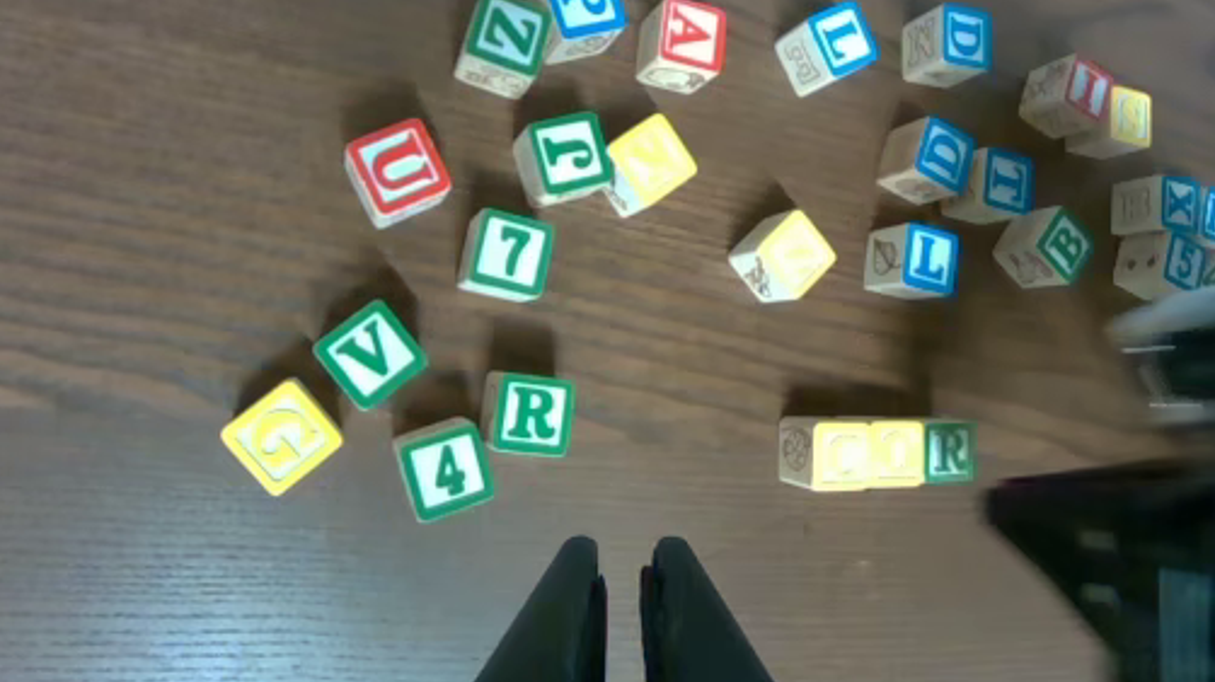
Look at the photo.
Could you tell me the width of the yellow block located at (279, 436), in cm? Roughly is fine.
3cm.
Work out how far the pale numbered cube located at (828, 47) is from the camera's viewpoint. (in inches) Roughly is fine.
14in.
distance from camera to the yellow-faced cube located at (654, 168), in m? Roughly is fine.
0.33m.
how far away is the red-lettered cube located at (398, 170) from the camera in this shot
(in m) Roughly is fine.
0.29m.
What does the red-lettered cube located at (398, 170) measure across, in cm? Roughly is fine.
3cm.
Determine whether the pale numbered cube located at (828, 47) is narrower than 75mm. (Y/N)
Y.
